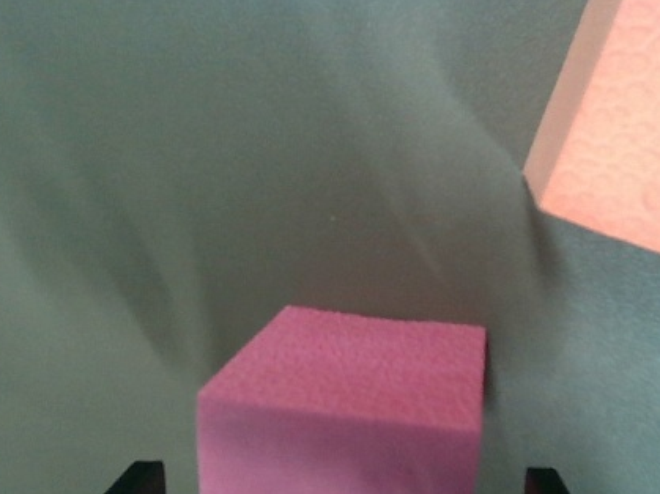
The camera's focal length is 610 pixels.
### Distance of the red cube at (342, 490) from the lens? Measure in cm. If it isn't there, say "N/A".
12.8

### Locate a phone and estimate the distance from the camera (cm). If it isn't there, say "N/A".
N/A

